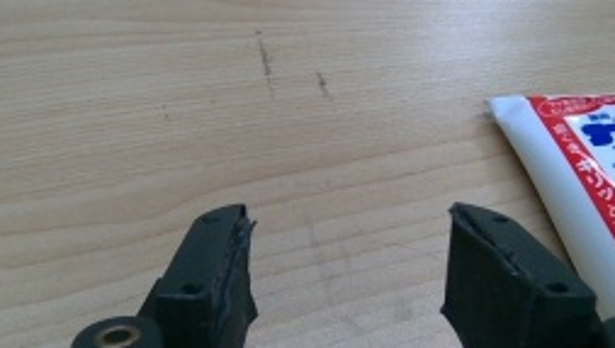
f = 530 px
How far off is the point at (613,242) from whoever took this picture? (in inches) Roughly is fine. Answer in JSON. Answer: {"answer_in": 6}
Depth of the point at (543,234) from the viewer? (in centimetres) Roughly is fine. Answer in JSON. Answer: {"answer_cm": 18}
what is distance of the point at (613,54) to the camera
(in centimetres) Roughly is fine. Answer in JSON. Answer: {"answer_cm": 24}
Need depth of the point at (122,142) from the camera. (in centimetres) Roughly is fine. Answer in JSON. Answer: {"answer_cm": 20}
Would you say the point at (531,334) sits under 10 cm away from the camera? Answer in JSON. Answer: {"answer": true}
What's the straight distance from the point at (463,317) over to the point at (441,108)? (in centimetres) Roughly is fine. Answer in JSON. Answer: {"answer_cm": 13}
